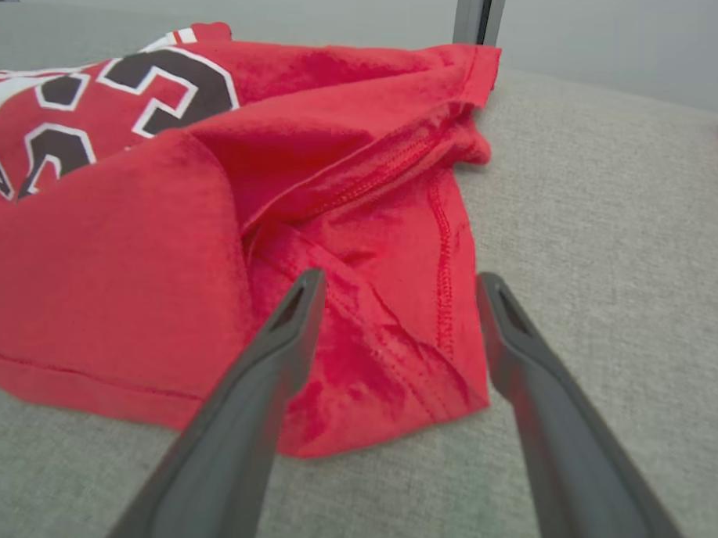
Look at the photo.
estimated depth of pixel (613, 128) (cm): 22.6
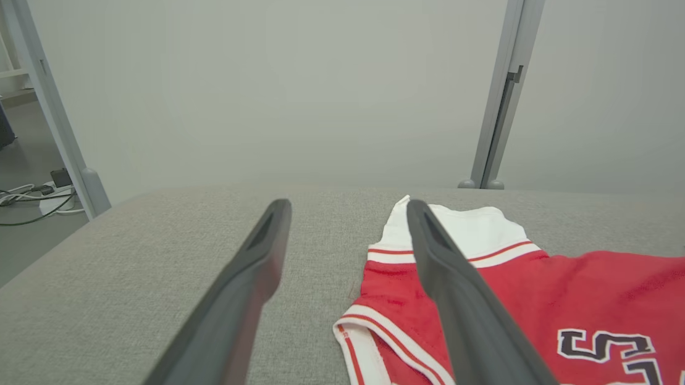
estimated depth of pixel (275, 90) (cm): 67.1
